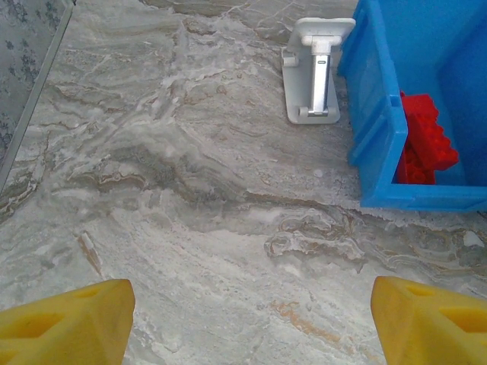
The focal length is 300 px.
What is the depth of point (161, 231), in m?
0.32
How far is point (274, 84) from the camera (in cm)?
40.1
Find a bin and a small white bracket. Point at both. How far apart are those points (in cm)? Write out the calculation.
Bin: pixel (413, 47), depth: about 39.0 cm
Small white bracket: pixel (312, 103), depth: about 35.0 cm
Difference in the image plane: about 16.6 cm
Depth difference = 39.0 - 35.0 = 4.0 cm
Total distance = sqrt(difference in the image plane^2 + depth difference^2) = sqrt(16.6^2 + 4.0^2) = 17.1 cm
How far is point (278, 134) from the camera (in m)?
0.37
